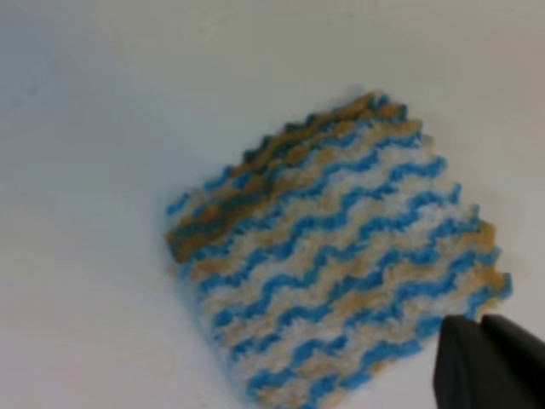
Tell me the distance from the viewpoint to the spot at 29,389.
22.8 cm
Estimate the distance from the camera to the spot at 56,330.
23.2 cm
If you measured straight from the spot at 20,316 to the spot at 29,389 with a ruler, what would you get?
3.2 cm
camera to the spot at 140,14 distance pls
24.6 cm
